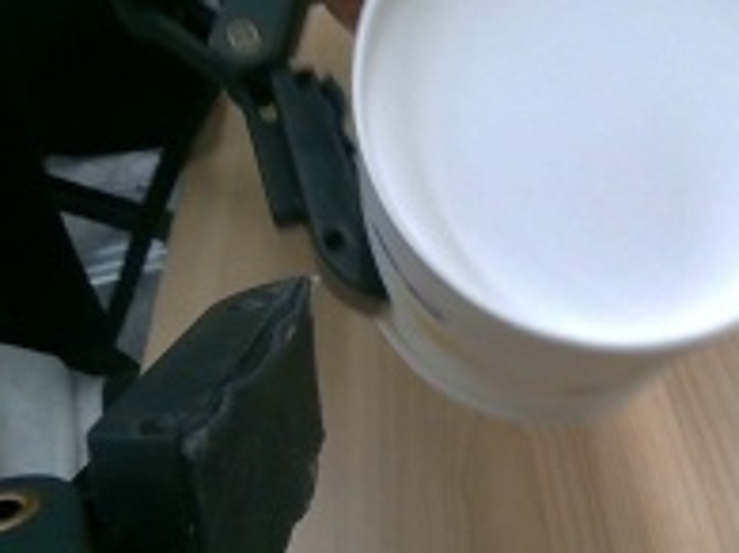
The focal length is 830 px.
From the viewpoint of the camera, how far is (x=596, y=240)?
96 millimetres

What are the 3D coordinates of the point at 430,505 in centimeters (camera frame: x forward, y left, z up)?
(24.3, -1.8, -6.8)

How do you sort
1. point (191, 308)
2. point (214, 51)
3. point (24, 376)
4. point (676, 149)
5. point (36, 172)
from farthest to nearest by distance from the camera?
point (36, 172) > point (24, 376) > point (191, 308) > point (214, 51) > point (676, 149)

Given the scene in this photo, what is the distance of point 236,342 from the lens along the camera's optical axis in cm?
8.7

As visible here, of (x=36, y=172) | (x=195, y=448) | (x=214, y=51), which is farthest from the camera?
(x=36, y=172)

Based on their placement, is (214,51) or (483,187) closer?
(483,187)

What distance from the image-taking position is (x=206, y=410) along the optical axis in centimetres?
7.4

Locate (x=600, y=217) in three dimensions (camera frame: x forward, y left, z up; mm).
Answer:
(96, -28, 7)

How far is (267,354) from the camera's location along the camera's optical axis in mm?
86

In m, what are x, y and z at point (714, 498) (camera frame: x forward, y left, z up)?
(0.212, -0.094, -0.061)

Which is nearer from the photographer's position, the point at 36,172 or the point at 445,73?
the point at 445,73

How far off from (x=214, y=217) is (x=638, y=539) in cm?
23.4

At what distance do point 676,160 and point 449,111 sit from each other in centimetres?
2.8

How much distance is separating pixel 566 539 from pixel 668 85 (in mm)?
158

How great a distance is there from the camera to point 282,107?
0.456ft

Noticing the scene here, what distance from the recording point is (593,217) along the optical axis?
0.096 meters

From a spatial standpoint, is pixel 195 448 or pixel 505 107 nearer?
pixel 195 448

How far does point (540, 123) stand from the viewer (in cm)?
9.8

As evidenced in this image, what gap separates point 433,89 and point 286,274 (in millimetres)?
239

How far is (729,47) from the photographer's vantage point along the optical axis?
95mm

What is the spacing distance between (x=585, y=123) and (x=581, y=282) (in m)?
0.019

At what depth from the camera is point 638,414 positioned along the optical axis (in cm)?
23.7
